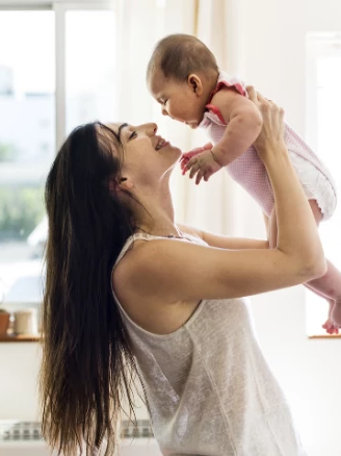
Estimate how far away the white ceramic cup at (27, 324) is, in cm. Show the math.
Opposite edges: (26, 309), (26, 336)
True span ≈ 11.6 cm
Span in pixels = 336 - 309 = 27 px
Focal length ≈ 770 px
Depth = focal length * true span / span in pixels = 770 * 11.6 / 27 = 330.8 cm
